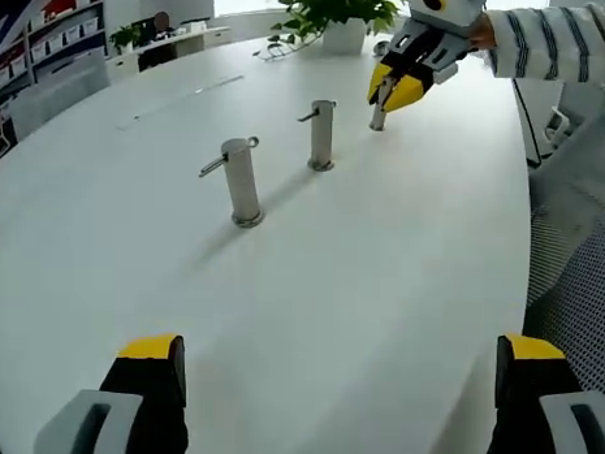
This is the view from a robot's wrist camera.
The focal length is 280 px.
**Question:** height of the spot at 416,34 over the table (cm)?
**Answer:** Its height is 13.3 centimeters.

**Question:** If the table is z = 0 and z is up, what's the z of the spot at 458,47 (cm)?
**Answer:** Its height is 13.0 centimeters.

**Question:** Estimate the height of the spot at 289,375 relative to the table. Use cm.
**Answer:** Its height is 0.0 centimeters.

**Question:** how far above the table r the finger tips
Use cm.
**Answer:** I'd estimate 2.7 centimeters.

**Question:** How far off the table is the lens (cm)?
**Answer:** The camera is at 14.8 centimeters.

